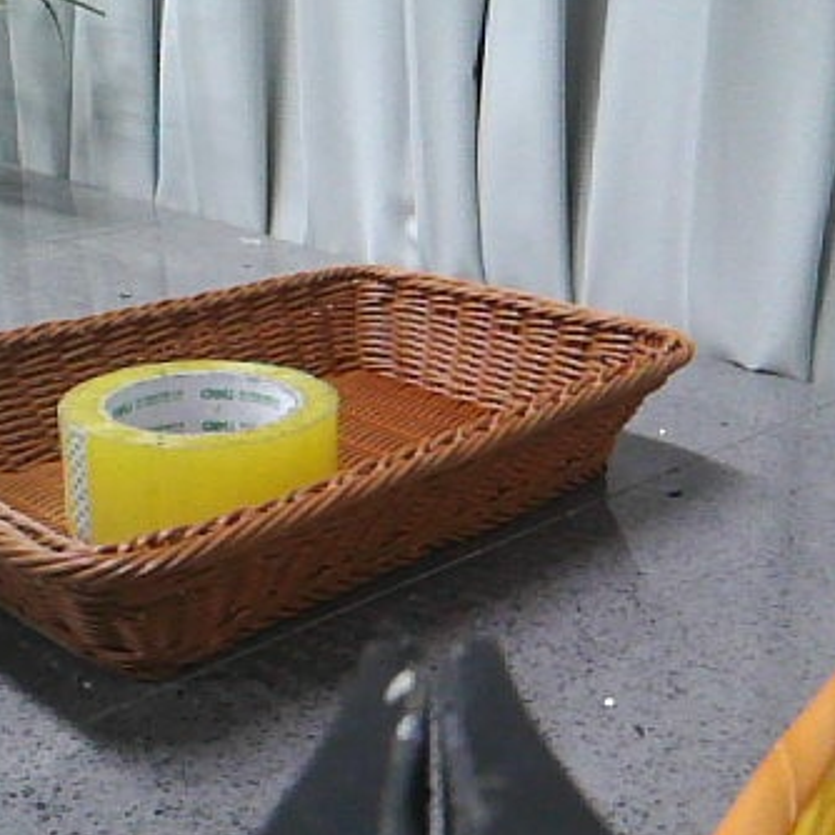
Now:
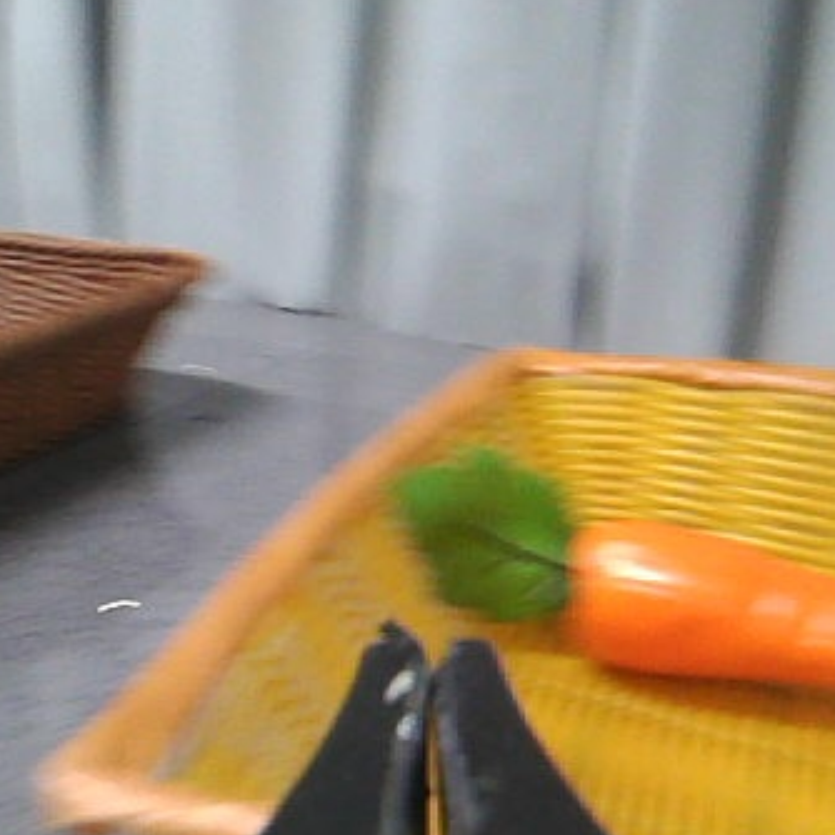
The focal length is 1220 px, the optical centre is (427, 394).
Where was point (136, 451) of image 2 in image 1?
[616, 527]
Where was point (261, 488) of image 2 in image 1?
[735, 587]
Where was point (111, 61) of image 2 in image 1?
[597, 111]
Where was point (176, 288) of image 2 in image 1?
[665, 373]
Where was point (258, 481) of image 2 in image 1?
[731, 577]
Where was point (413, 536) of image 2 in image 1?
out of view
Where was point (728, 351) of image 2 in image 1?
out of view
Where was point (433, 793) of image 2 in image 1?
on the gripper
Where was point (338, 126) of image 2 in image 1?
[826, 191]
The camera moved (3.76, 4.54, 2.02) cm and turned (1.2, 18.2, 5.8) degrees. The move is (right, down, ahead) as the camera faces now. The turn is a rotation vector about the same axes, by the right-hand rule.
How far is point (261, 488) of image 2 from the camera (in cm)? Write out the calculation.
In image 1: (735, 587)
Lens distortion: small
Without the rotation = (735, 587) rotated by (-1.2, -18.2, -5.8) degrees = (361, 595)
Disparity in y = 595 − 488 = 107 px
Pixels from centre = 595 − 394 = 201 px
Depth = (focal length × move down − pixels from centre × move ahead) ÷ disparity = (1220 × 4.54 − 201 × 2.02) ÷ 107 = (5538.8 − 406.02) ÷ 107 = 5132.78 ÷ 107 = 48.0 cm
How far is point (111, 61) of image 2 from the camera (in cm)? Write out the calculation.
In image 1: (597, 111)
Lens distortion: small
Without the rotation = (597, 111) rotated by (-1.2, -18.2, -5.8) degrees = (178, 139)
Disparity in y = 139 − 61 = 78 px
Pixels from centre = 139 − 394 = -255 px
Depth = (focal length × move down − pixels from centre × move ahead) ÷ disparity = (1220 × 4.54 − (-255) × 2.02) ÷ 78 = (5538.8 − (-515.1)) ÷ 78 = 6053.9 ÷ 78 = 77.6 cm
